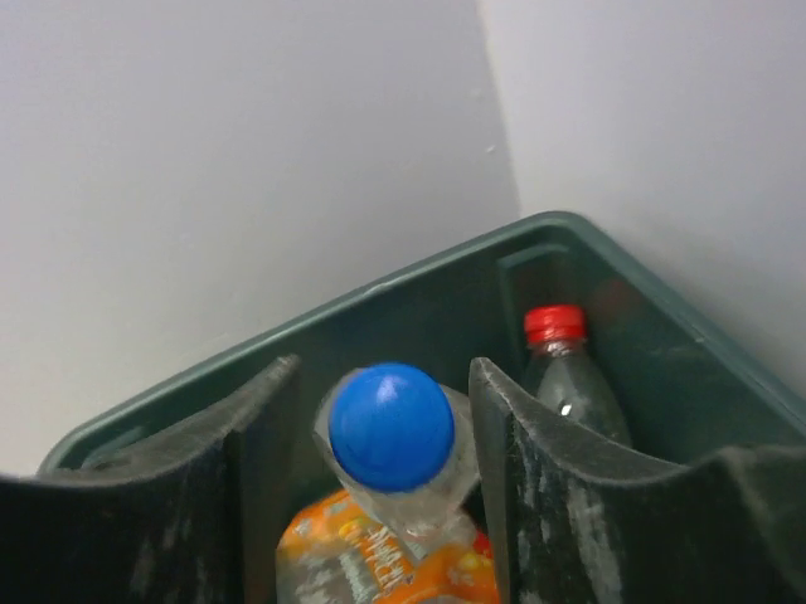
Could you estimate how far the bottle seen at 561,378 is from the camera? 28.1 centimetres
Give me the range from the camera to the bin seen at 695,397. 21.1 centimetres
I'm curious how wide the lid seen at 561,321 is. 1.9 centimetres
